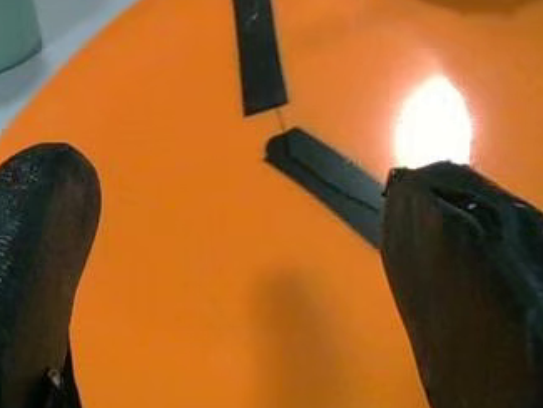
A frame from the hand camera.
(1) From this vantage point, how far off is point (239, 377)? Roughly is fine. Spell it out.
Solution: nineteen centimetres
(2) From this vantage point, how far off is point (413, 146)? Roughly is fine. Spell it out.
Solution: twenty-two centimetres
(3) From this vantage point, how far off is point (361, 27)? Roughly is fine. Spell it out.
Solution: twenty-five centimetres
